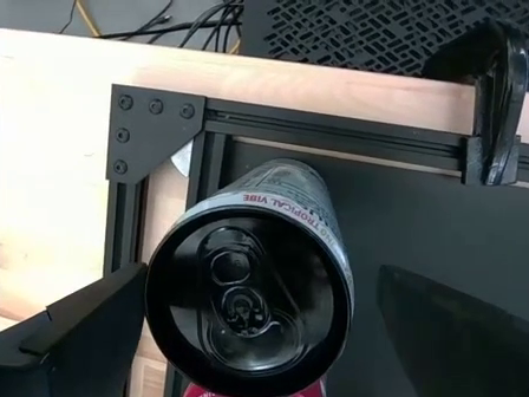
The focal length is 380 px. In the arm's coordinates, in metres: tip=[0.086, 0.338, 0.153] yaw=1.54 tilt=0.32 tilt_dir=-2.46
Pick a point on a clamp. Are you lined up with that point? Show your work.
Clamp: pixel (490, 106)
Where the gripper would land: (263, 282)
Error right in the image ≈ 0.099 m
Error up in the image ≈ 0.064 m
Image right, in the arm's axes = (cos(yaw), sin(yaw)) = (cos(1.54), sin(1.54)) = (0.031, 1.000)
Image up, in the arm's axes = (-sin(yaw), cos(yaw)) = (-1.000, 0.031)
Move = error right × image right + error up × image up = 0.099 × (0.031, 1.000) + 0.064 × (-1.000, 0.031) = (-0.061, 0.101) m
Target = tip + move = (0.086, 0.338) + (-0.061, 0.101) = (0.025, 0.439) m
Distance to move = √((-0.061)² + 0.101²) = 0.118 m
Lined up (within 0.02 m)? 0.118 ≥ 0.02, so no
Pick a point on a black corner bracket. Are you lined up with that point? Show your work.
Black corner bracket: pixel (152, 130)
Where the gripper would land: (263, 282)
Error right in the image ≈ -0.082 m
Error up in the image ≈ 0.058 m
Image right, in the arm's axes = (cos(yaw), sin(yaw)) = (cos(1.54), sin(1.54)) = (0.031, 1.000)
Image up, in the arm's axes = (-sin(yaw), cos(yaw)) = (-1.000, 0.031)
Move = error right × image right + error up × image up = -0.082 × (0.031, 1.000) + 0.058 × (-1.000, 0.031) = (-0.061, -0.080) m
Target = tip + move = (0.086, 0.338) + (-0.061, -0.080) = (0.025, 0.258) m
Distance to move = √((-0.061)² + (-0.080)²) = 0.101 m
Lined up (within 0.02 m)? 0.101 ≥ 0.02, so no
